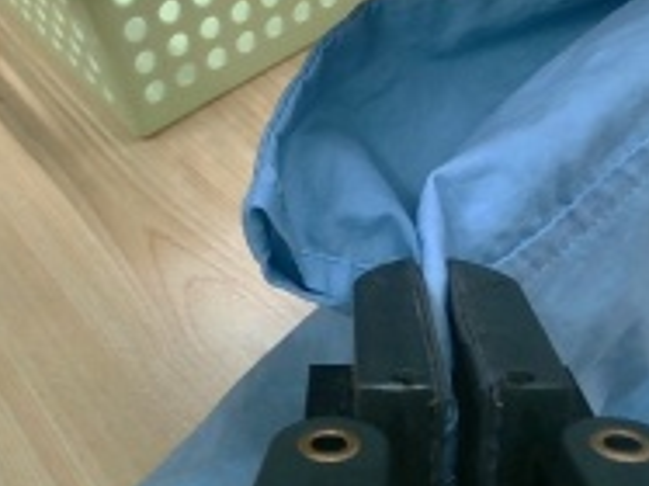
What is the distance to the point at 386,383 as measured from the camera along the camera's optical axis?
0.078m

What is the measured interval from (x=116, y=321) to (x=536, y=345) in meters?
0.213

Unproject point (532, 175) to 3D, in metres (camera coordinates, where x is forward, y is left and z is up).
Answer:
(0.129, -0.036, 0.012)

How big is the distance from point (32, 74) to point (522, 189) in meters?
0.294

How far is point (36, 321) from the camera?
0.900 ft

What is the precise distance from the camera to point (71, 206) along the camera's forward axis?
307 millimetres

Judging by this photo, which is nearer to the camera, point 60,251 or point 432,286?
point 432,286

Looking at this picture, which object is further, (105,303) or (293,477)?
(105,303)

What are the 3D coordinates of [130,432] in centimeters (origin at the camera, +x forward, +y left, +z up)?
(24.5, 6.3, -6.1)

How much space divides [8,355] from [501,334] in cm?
22.5

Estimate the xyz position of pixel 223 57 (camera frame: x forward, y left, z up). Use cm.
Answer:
(32.3, 4.2, 7.8)

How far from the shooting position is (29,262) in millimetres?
292

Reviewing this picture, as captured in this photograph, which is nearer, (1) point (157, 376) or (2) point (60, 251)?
(1) point (157, 376)

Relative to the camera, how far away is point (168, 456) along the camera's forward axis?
0.228 meters

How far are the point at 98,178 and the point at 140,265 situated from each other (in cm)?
5.1

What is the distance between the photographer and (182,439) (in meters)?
0.242

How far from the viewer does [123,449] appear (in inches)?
9.50

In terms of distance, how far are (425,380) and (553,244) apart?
60mm

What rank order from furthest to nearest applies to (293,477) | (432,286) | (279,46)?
(279,46) > (432,286) > (293,477)

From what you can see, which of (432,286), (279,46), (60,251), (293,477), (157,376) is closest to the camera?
(293,477)

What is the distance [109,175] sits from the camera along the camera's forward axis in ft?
1.037

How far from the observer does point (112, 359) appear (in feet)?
0.860

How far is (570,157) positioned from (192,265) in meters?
0.180
